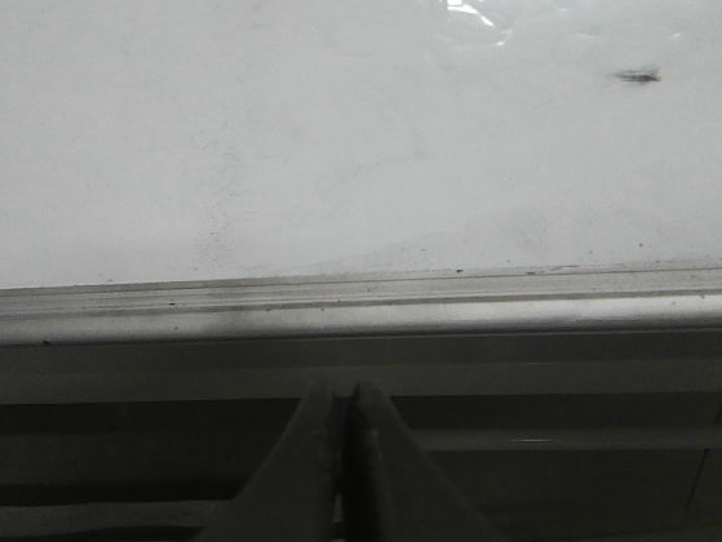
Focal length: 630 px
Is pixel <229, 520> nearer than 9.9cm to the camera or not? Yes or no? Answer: Yes
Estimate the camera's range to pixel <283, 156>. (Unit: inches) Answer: Approximately 8.3in
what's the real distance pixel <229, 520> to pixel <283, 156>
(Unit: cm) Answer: Approximately 15.5cm
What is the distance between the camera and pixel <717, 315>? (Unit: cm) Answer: Approximately 19.4cm
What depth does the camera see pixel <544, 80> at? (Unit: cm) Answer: Approximately 20.4cm
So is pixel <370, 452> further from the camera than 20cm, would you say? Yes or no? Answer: No
